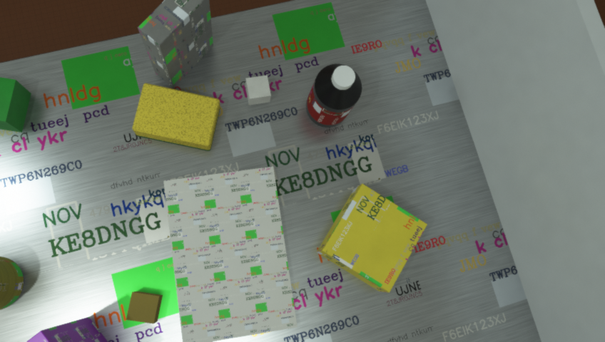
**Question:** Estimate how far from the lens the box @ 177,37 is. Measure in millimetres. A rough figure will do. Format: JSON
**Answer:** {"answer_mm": 733}

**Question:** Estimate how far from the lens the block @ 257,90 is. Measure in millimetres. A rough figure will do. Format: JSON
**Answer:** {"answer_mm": 846}

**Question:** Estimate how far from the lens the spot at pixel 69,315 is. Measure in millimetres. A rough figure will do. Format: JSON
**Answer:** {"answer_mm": 788}

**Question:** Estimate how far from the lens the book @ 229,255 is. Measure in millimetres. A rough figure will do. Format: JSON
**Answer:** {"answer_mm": 815}

